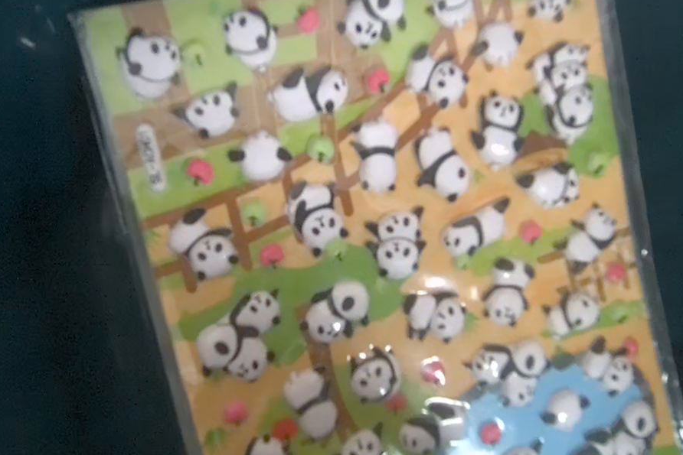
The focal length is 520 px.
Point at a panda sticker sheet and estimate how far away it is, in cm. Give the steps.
Pixel: (377, 187)
Endpoints: (178, 387), (652, 294)
Span in pixels = √((652 - 178)² + (387 - 294)²) = 483 px
True span ≈ 9.2 cm
Distance from the camera = focal length · true span / span in pixels = 520 · 9.2 / 483 = 9.9 cm
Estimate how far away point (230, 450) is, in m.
0.090
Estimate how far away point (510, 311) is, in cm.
9.8
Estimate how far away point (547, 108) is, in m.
0.099
